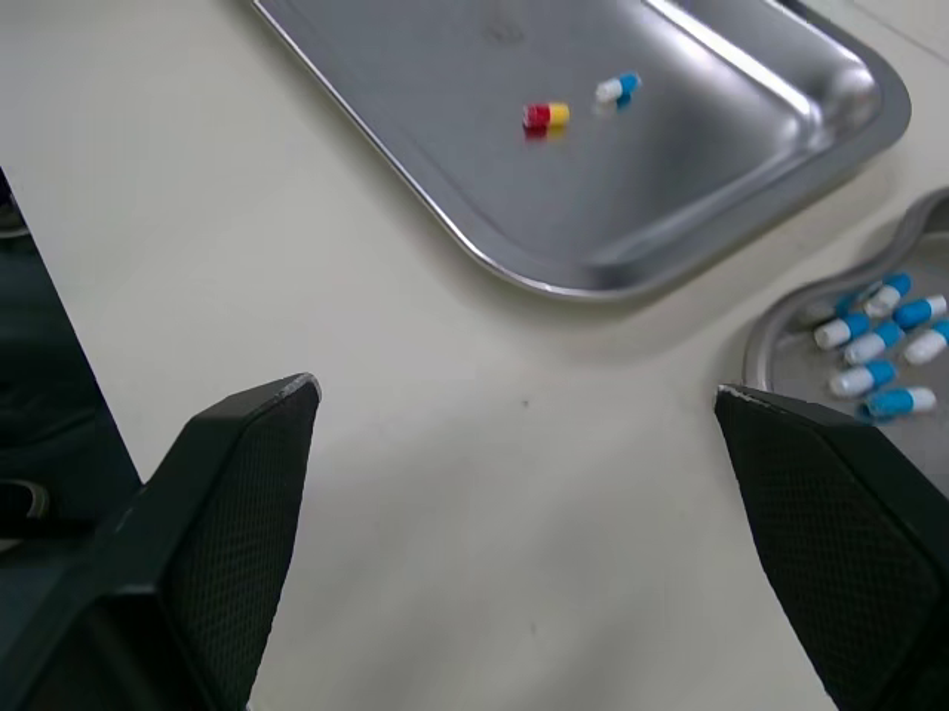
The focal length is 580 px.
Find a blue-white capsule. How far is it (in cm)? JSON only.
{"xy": [851, 384], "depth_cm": 17.9}
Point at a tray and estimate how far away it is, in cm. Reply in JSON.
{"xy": [759, 97], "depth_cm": 26.1}
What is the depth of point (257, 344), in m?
0.179
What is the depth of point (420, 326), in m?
0.186
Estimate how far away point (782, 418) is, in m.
0.081
